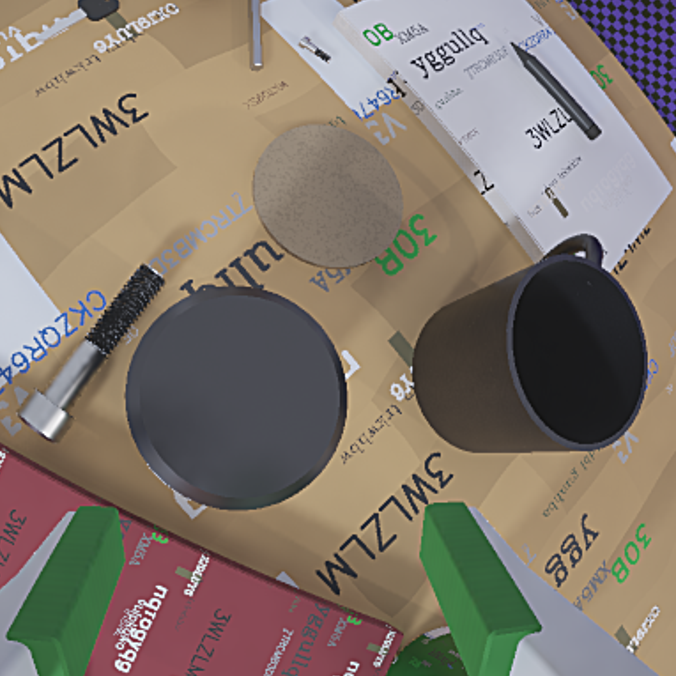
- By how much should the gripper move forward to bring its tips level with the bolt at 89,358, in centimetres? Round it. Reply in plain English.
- 16 cm or so.
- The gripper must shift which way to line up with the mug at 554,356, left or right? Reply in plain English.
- Right, as far as I can tell.
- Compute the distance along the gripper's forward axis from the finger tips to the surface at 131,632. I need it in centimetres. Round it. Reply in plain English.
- 11 cm forward.
